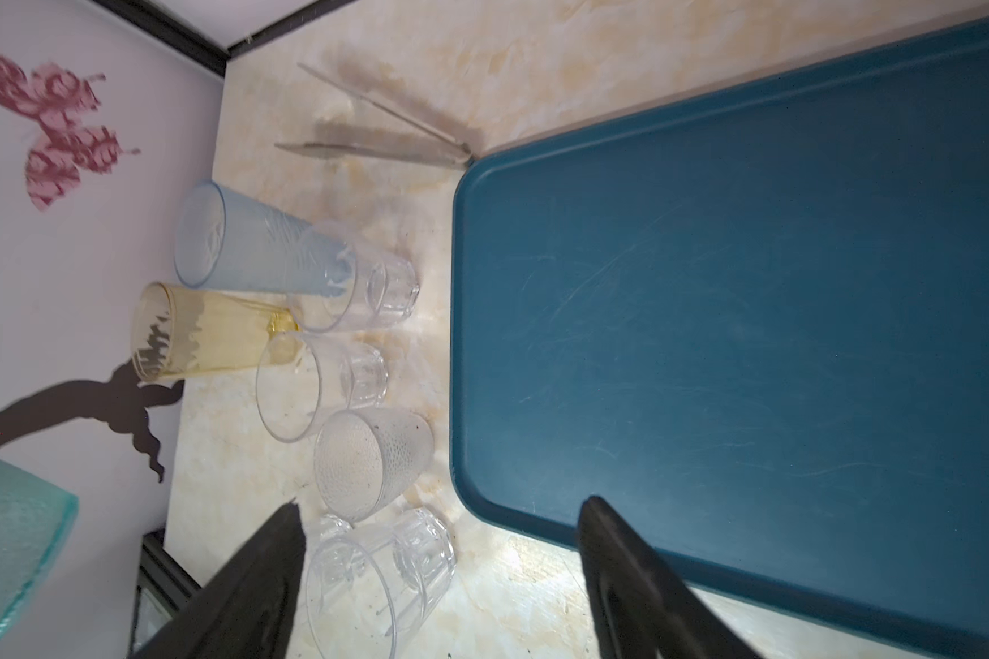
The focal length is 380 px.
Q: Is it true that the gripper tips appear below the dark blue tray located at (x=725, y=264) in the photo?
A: Yes.
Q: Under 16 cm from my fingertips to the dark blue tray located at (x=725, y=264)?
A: No.
